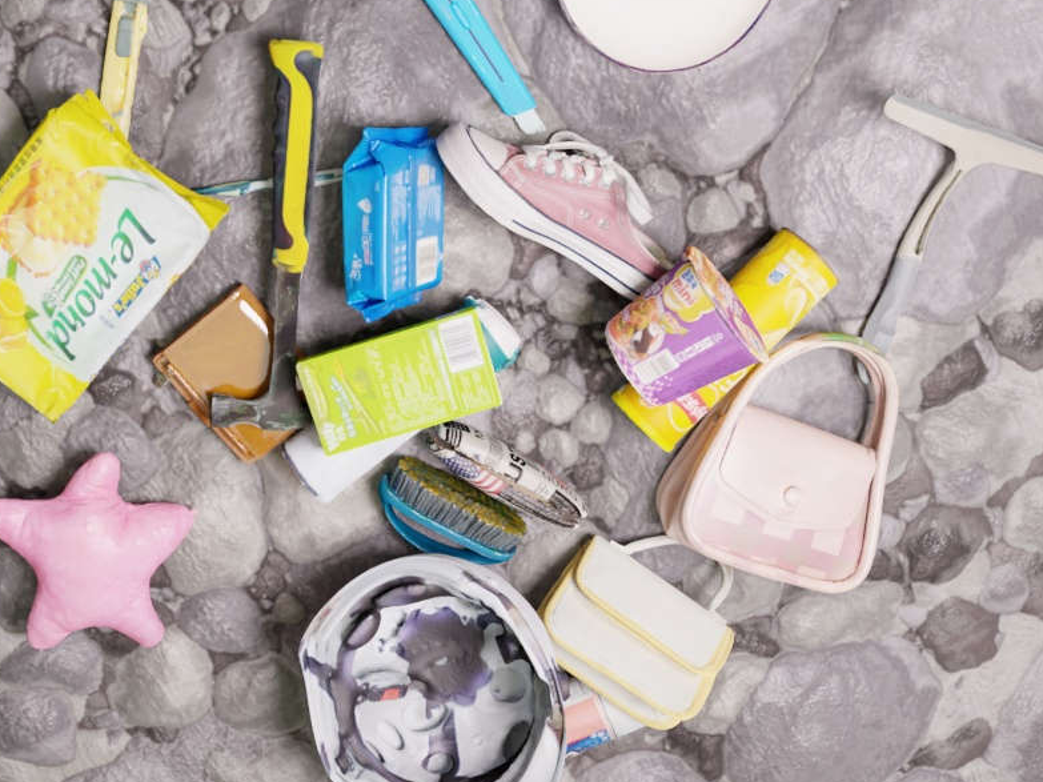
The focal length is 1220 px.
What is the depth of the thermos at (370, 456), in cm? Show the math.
Opposite edges: (302, 481), (505, 316)
True size parallel to the image plane ≈ 22.9 cm
Size in pixels = √((505 − 302)² + (481 − 316)²) = 262 px
Depth = focal length × true size / size in pixels = 1220 × 22.9 / 262 = 106.6 cm
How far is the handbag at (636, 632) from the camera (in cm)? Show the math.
Opposite edges: (547, 632), (733, 632)
True size parallel to the image plane ≈ 17.2 cm
Size in pixels = 733 − 547 = 186 px
Depth = focal length × true size / size in pixels = 1220 × 17.2 / 186 = 112.8 cm
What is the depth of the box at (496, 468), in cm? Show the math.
Opposite edges: (428, 428), (583, 520)
True size parallel to the image plane ≈ 16.2 cm
Size in pixels = √((583 − 428)² + (520 − 428)²) = 180 px
Depth = focal length × true size / size in pixels = 1220 × 16.2 / 180 = 109.8 cm
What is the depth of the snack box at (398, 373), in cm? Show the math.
Opposite edges: (311, 416), (496, 355)
True size parallel to the image plane ≈ 16.3 cm
Size in pixels = √((496 − 311)² + (416 − 355)²) = 195 px
Depth = focal length × true size / size in pixels = 1220 × 16.3 / 195 = 102.0 cm
